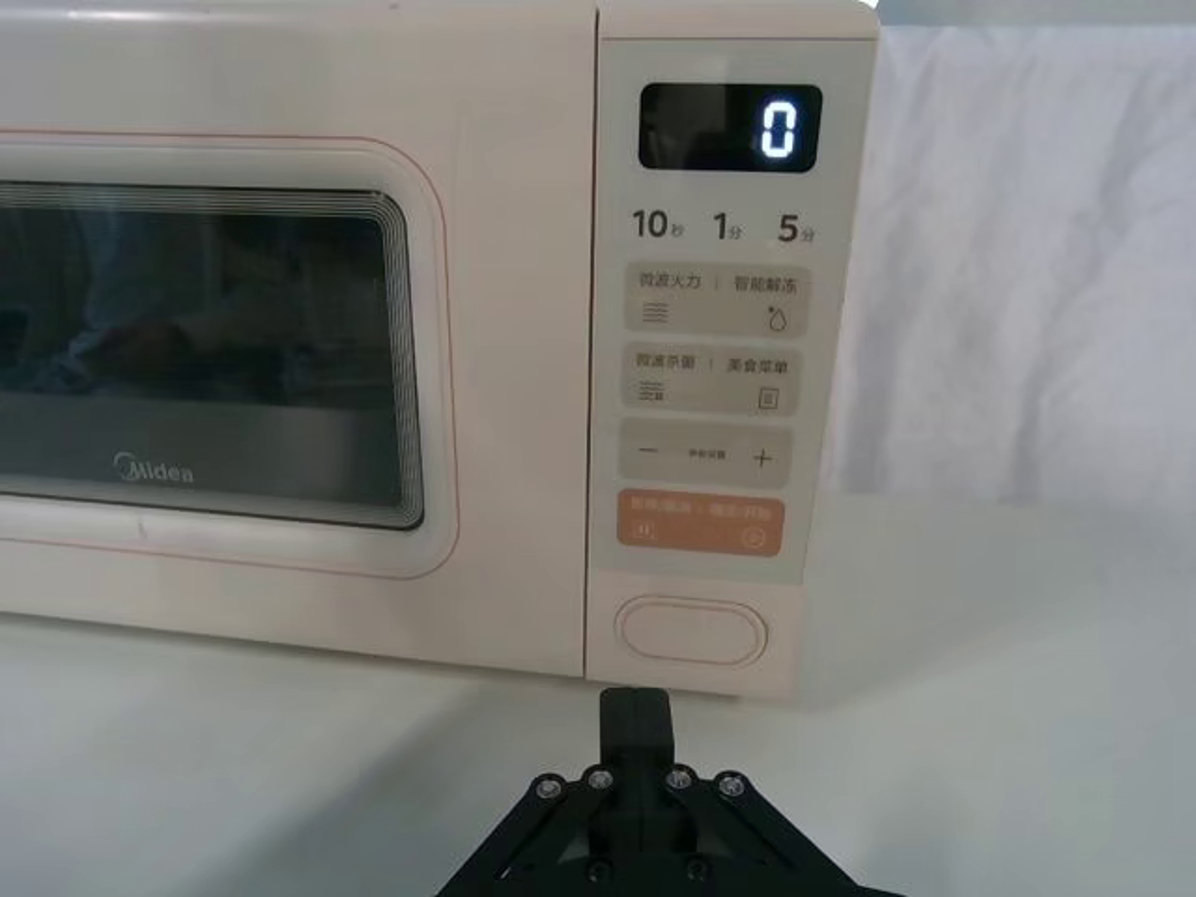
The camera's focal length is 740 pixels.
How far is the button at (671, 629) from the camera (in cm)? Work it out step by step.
Physical size ≈ 5.7 cm
Endpoints: (615, 626), (764, 635)
Size in the image = √((764 − 615)² + (635 − 626)²) = 149 px
Distance = focal length × physical size / size in the image = 740 × 5.7 / 149 = 28.3 cm
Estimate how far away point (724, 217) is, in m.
0.226
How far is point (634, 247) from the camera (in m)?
0.234
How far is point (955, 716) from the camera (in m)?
0.305
